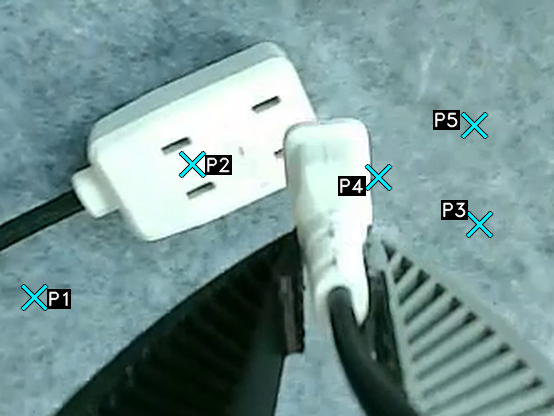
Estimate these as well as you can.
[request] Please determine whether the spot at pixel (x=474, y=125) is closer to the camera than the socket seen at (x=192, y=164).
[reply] no
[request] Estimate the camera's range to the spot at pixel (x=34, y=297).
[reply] The spot at pixel (x=34, y=297) appears at a camera distance of 20.2 cm.
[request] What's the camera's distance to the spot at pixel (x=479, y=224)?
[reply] The spot at pixel (x=479, y=224) lies at roughly 22.1 cm from the camera.
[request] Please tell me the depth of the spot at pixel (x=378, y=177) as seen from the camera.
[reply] The estimated depth of the spot at pixel (x=378, y=177) from the camera is 20.8 cm.
